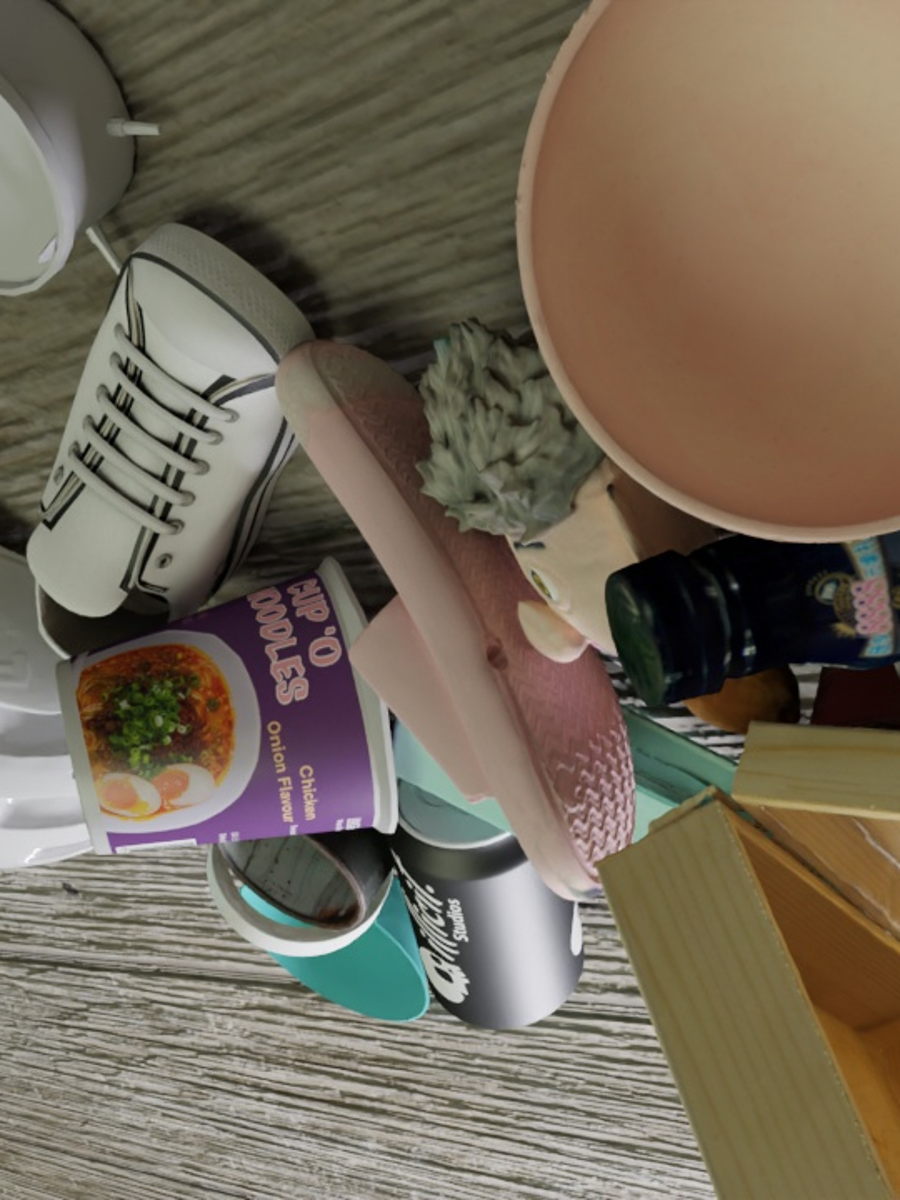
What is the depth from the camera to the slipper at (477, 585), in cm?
54.3
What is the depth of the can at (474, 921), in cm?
71.8
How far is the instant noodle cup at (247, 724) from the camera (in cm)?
64.0
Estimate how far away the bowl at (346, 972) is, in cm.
85.2
